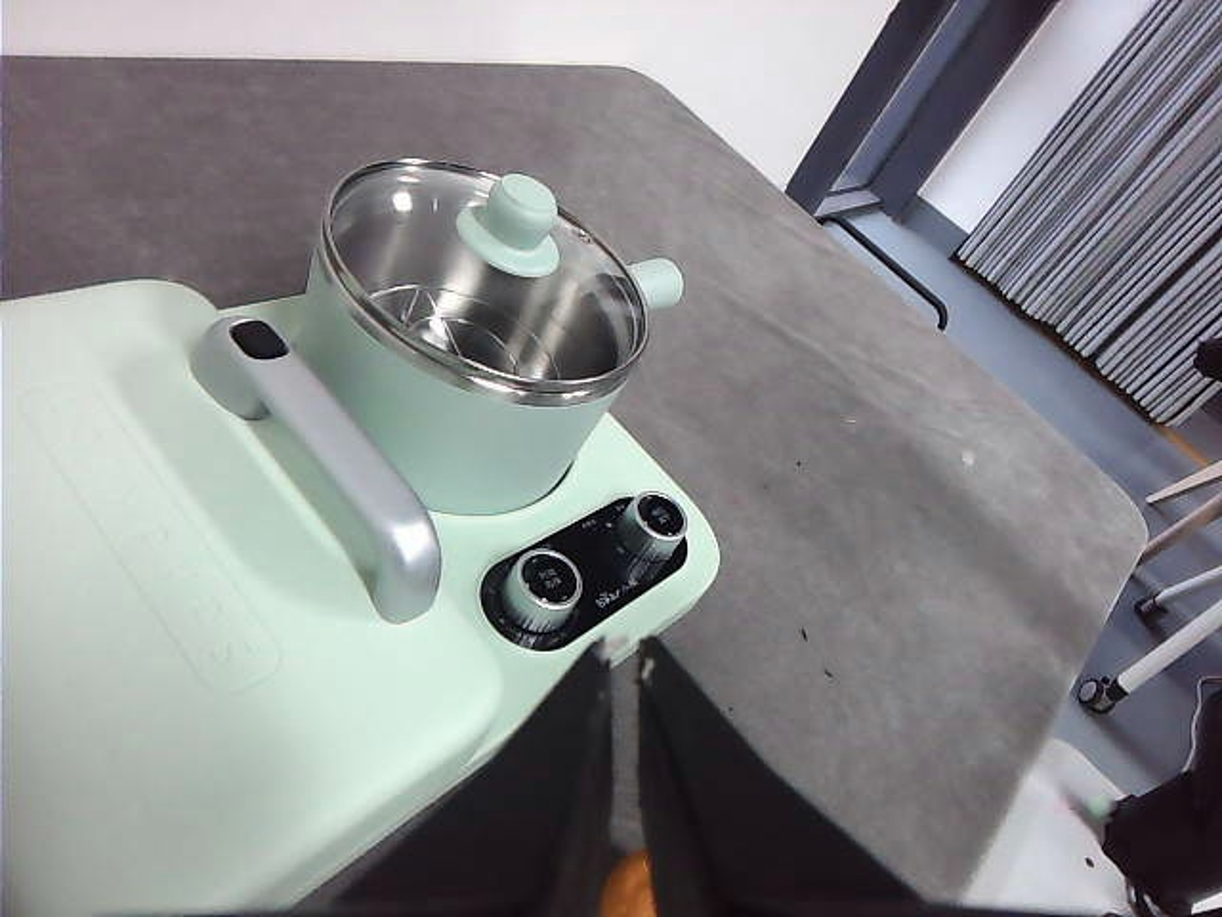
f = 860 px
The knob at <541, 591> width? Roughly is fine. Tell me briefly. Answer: Probably around 3 cm.
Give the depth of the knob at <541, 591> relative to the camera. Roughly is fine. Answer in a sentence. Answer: It's roughly 38 cm from the lens.
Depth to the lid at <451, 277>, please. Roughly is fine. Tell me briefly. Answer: About 47 cm from the camera.
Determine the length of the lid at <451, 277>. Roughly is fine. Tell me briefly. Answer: 16 cm, roughly.
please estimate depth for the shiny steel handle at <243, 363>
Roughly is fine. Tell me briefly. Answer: 33 cm from the camera.
